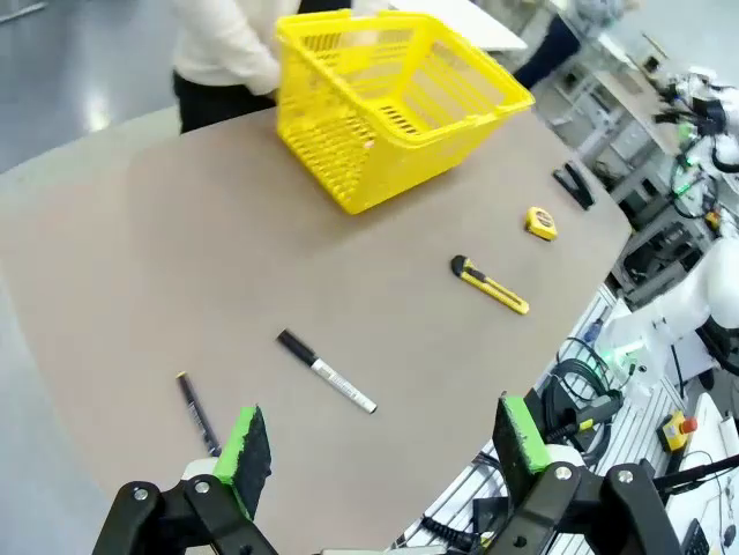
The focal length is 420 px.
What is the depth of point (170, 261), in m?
0.46
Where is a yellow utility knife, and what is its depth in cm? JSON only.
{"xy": [489, 285], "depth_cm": 61.5}
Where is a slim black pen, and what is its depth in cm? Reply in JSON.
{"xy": [199, 413], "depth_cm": 38.4}
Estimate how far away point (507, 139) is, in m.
0.87
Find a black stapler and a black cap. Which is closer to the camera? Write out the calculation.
Black stapler: pixel (575, 185), depth ≈ 86.1 cm
Black cap: pixel (297, 346), depth ≈ 45.6 cm
Compare the depths: 45.6 < 86.1
Closer to the camera: black cap
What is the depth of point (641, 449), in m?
0.78
